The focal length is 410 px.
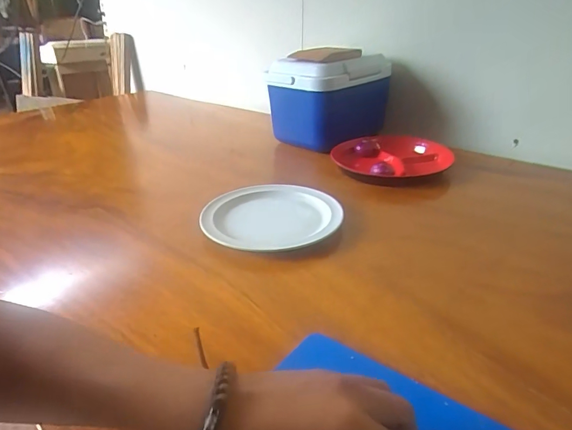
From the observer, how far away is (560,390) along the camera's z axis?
362 mm

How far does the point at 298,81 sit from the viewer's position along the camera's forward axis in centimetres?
88.4

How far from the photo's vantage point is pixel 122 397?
260 mm

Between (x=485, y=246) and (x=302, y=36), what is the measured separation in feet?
4.024

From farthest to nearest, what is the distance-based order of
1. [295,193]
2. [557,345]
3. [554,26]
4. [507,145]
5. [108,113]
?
[554,26]
[108,113]
[507,145]
[295,193]
[557,345]

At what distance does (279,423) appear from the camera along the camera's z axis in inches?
9.24

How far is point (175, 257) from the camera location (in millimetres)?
578

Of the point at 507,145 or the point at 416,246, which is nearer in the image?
the point at 416,246

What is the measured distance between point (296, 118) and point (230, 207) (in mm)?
333

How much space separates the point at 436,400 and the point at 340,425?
0.505 ft

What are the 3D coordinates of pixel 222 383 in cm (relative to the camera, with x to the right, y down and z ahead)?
(-3.9, 10.1, 24.7)

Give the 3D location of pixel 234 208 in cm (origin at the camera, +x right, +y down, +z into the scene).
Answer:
(-8.7, -1.0, 69.0)

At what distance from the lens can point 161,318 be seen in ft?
1.524

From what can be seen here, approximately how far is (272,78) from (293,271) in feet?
1.772

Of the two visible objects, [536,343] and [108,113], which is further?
[108,113]

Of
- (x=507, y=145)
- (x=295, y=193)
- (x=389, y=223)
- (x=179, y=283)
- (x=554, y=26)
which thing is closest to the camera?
(x=179, y=283)

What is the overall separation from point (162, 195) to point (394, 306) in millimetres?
480

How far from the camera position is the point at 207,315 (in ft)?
1.508

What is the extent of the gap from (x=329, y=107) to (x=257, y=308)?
1.842 feet

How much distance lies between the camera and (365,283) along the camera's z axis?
1.691ft

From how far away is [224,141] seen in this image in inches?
41.40

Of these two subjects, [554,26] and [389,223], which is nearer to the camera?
[389,223]

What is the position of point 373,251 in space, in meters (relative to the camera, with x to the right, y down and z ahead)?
(0.123, 0.051, 0.575)
